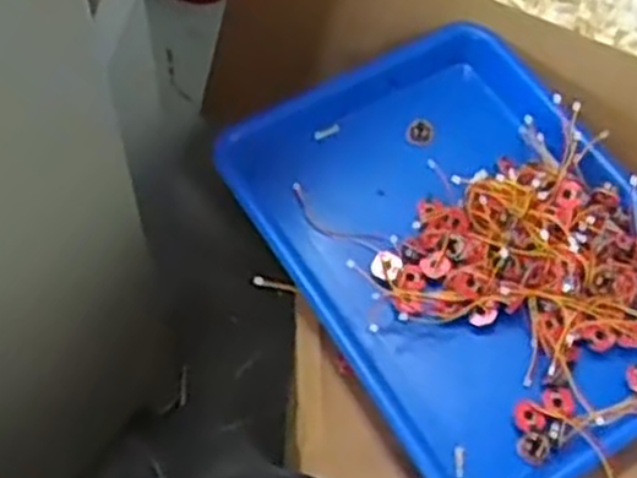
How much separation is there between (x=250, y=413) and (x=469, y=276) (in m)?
0.389

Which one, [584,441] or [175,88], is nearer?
[584,441]

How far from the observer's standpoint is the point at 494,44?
75.5 cm

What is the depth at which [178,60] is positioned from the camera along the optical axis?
4.025 ft

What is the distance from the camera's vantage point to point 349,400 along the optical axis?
0.626 metres

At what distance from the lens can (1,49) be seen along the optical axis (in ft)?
1.782

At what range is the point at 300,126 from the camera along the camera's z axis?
72.3 centimetres

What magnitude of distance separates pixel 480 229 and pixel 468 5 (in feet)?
0.656

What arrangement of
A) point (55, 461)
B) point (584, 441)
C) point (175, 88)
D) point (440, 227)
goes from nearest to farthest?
point (584, 441) < point (440, 227) < point (55, 461) < point (175, 88)

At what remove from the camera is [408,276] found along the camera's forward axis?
66.5 centimetres

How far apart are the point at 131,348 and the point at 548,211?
0.455m

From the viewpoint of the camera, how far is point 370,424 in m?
0.620

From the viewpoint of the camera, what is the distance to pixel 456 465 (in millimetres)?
609

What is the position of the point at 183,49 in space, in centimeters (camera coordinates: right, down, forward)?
(-17.6, -24.6, 124.8)

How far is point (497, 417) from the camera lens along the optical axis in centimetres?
62.6

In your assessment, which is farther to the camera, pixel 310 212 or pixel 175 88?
pixel 175 88

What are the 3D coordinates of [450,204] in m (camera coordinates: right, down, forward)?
(0.095, -0.025, 0.691)

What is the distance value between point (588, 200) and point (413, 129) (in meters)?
0.140

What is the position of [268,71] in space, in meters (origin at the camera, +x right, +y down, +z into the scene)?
(-0.046, -0.154, 0.882)

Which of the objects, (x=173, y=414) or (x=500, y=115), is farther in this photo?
(x=173, y=414)

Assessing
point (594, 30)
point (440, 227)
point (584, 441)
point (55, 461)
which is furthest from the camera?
point (594, 30)

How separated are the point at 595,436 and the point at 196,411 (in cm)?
46.1

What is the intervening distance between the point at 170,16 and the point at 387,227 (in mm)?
661
